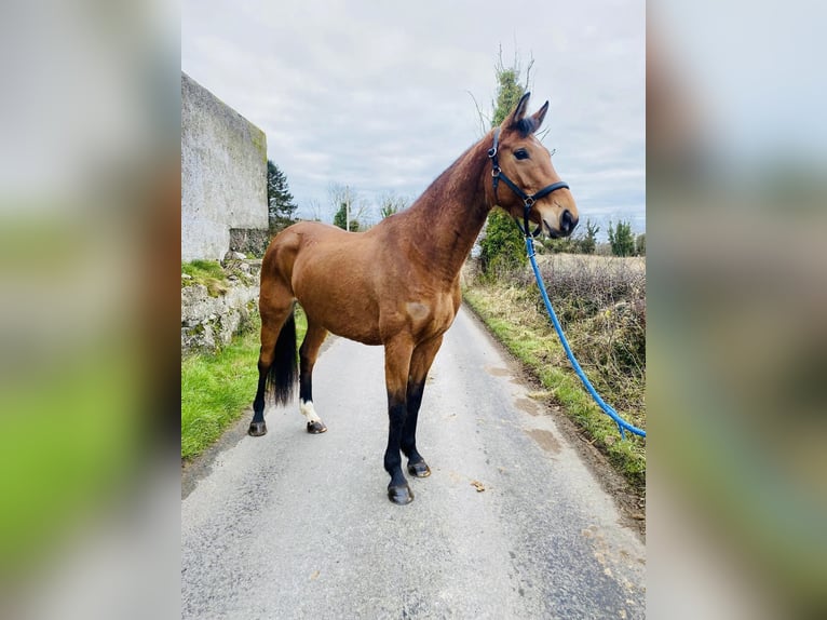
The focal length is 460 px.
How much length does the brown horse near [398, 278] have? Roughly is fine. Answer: ~284 cm.
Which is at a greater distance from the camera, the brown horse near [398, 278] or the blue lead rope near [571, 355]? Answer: The brown horse.
